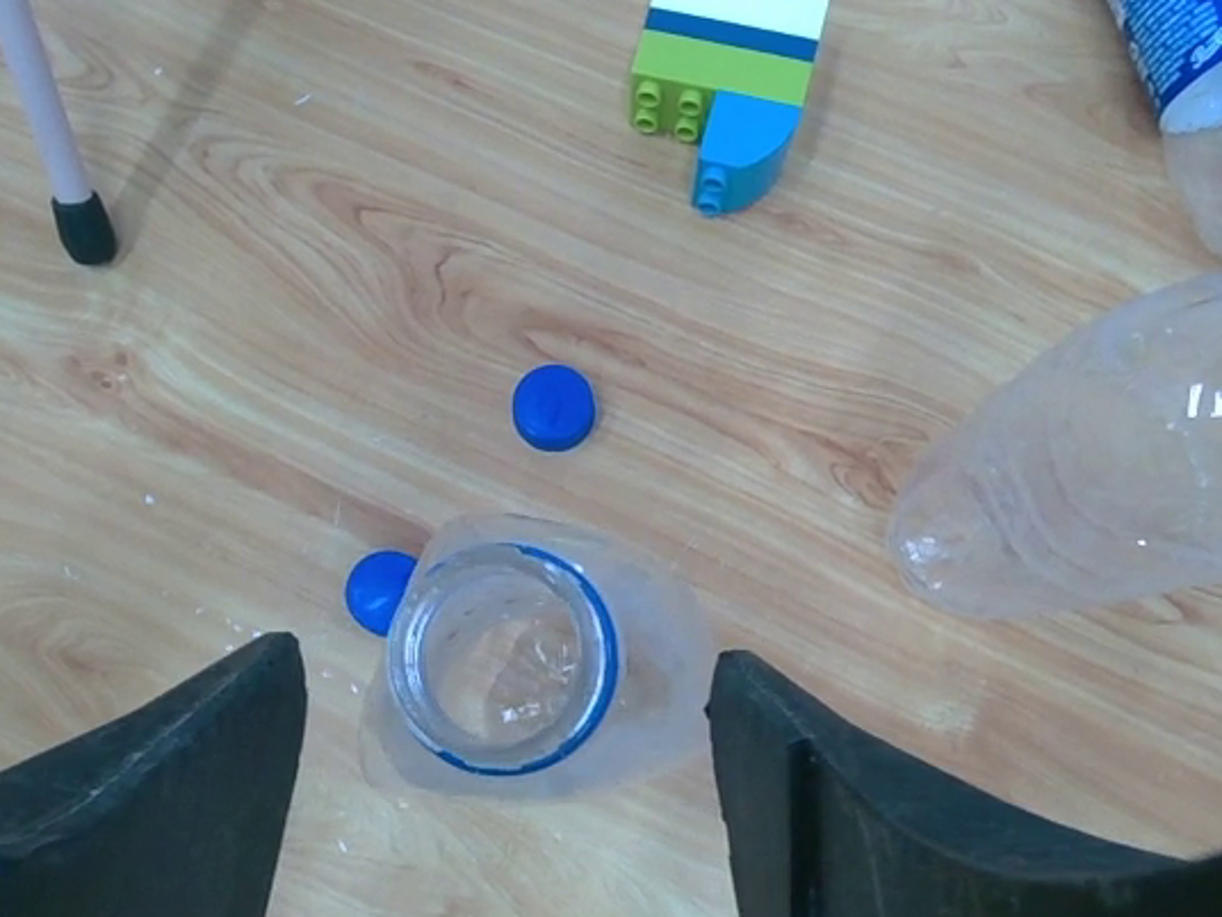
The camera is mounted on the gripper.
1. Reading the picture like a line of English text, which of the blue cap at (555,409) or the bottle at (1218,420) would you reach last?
The bottle
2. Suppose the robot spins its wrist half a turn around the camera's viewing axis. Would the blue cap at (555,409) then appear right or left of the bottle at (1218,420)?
Right
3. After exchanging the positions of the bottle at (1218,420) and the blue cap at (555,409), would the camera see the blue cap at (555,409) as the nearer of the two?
Yes
